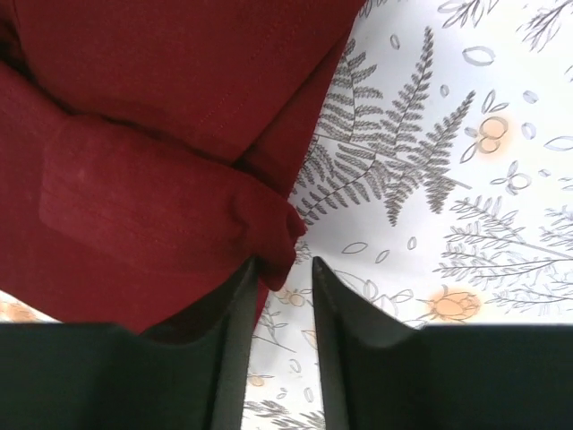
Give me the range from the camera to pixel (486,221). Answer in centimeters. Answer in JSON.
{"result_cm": 14.7}
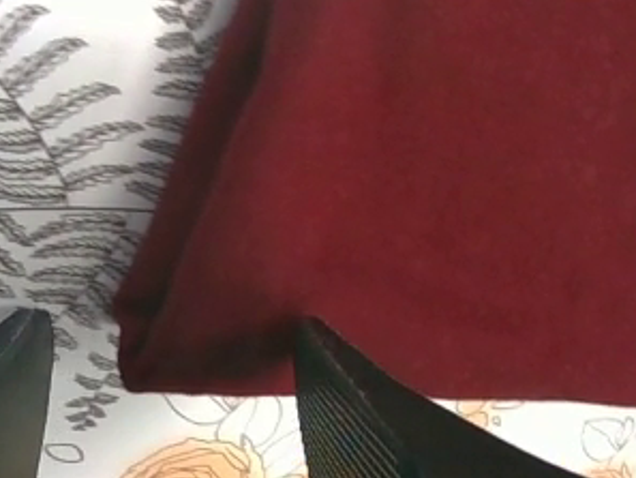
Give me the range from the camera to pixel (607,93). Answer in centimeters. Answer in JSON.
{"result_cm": 17.3}
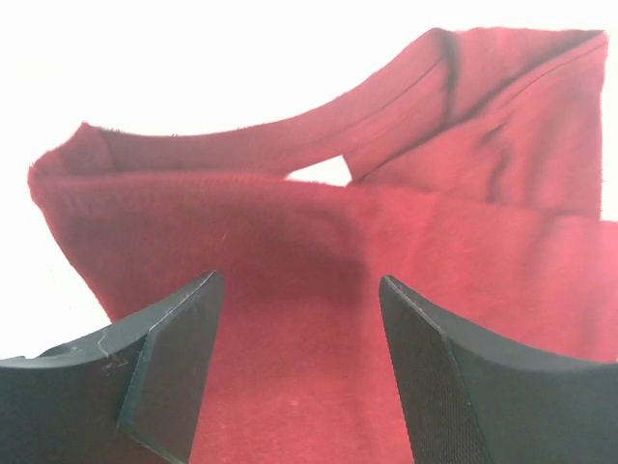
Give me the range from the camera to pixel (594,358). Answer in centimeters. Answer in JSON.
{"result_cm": 22.6}
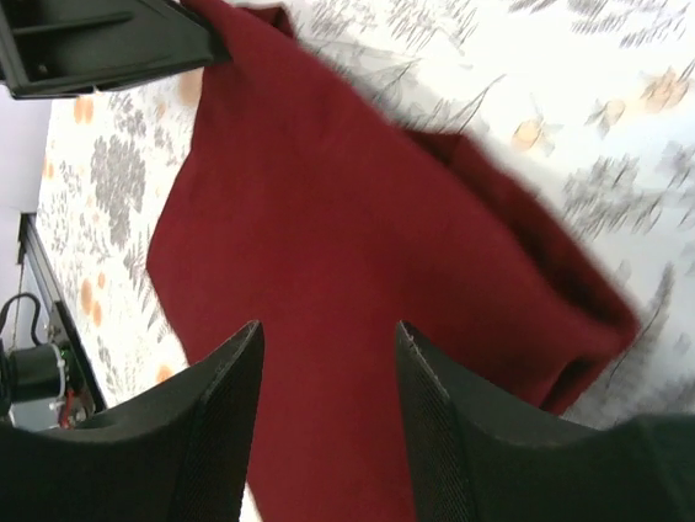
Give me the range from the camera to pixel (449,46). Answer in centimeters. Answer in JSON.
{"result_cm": 19.6}
